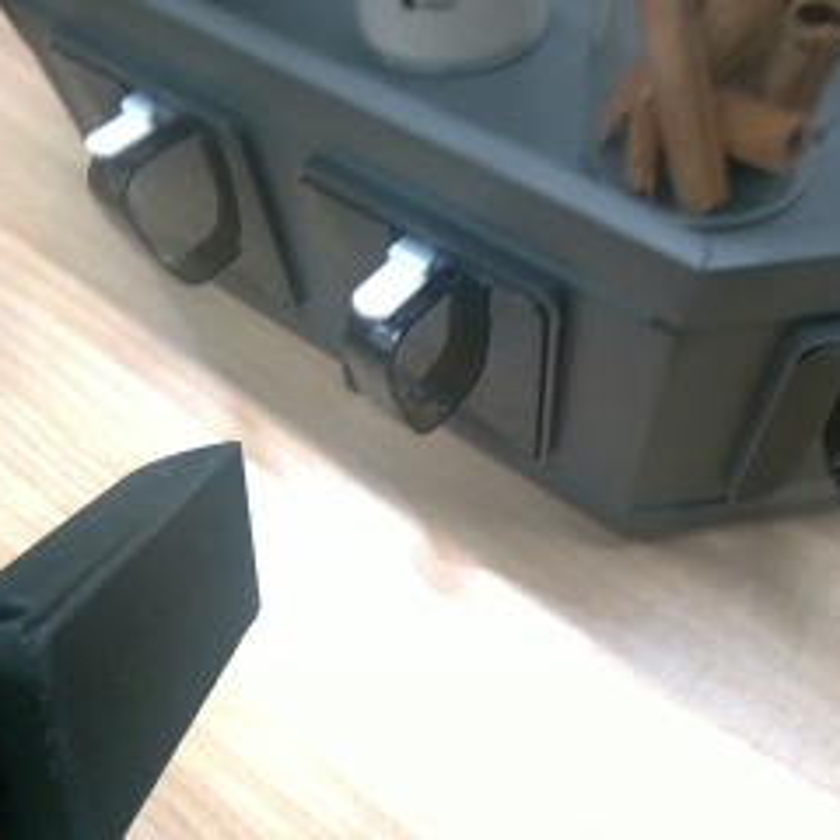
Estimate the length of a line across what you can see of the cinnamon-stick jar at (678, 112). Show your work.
Physical size ≈ 5.3 cm
Edge pixels: (593, 112), (831, 112)
Size in the image = 831 − 593 = 238 px
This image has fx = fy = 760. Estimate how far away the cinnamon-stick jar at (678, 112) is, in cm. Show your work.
Distance from the camera = focal length × physical size ÷ size in the image = 760 × 5.3 ÷ 238 = 16.9 cm
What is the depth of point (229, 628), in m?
0.089
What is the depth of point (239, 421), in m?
0.274
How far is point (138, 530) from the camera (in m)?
0.072
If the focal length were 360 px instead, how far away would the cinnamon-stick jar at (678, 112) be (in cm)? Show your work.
Distance from the camera = focal length × physical size ÷ size in the image = 360 × 5.3 ÷ 238 = 8.0 cm
